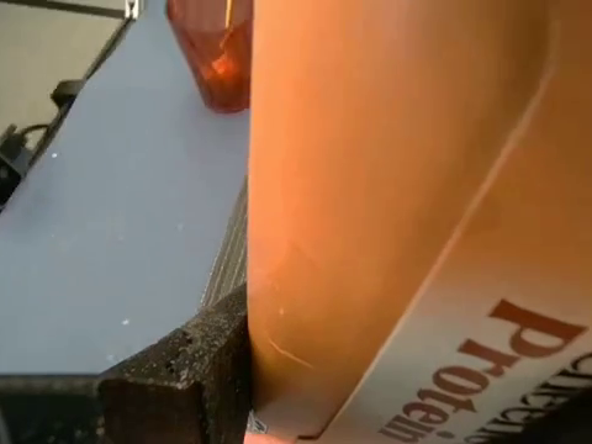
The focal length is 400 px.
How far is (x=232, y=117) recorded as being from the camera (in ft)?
1.519

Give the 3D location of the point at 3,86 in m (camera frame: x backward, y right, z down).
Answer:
(-1.742, -1.276, -0.588)

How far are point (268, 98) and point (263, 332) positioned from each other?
4.2 centimetres

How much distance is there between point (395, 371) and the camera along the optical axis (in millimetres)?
64

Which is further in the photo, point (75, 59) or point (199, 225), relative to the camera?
point (75, 59)

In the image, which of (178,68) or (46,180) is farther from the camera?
(178,68)

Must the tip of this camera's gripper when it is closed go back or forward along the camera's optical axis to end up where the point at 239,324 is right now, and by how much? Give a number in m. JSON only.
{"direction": "back", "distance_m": 0.032}

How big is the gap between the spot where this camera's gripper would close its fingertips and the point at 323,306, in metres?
0.047

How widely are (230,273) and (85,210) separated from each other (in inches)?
6.56

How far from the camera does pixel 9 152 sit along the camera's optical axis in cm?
40.1

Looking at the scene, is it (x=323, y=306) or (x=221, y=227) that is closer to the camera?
(x=323, y=306)

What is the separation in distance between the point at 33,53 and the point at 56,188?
1.896 m

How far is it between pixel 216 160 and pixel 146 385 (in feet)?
1.319

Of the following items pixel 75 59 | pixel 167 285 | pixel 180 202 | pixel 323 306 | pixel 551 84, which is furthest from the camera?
pixel 75 59

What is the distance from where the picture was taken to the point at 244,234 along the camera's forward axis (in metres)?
0.383

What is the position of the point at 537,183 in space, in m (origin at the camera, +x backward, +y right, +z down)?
(-0.042, 0.026, -0.004)

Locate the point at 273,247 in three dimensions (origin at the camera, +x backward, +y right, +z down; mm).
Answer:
(-63, -4, 4)

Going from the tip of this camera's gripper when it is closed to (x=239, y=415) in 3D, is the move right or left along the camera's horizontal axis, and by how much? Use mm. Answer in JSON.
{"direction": "left", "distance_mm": 24}

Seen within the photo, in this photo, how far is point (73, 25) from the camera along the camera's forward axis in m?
1.986

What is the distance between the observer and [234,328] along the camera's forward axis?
74 millimetres

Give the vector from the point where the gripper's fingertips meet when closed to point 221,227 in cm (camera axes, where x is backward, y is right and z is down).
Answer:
(-28.0, -8.5, -1.4)

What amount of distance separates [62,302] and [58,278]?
0.026 meters

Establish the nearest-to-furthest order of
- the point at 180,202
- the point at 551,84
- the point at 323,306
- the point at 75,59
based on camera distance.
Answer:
the point at 551,84, the point at 323,306, the point at 180,202, the point at 75,59

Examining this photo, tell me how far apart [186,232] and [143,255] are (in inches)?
1.76

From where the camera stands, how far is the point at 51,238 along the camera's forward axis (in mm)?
386

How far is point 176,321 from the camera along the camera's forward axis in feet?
1.121

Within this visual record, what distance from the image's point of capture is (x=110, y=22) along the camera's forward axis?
6.515 feet
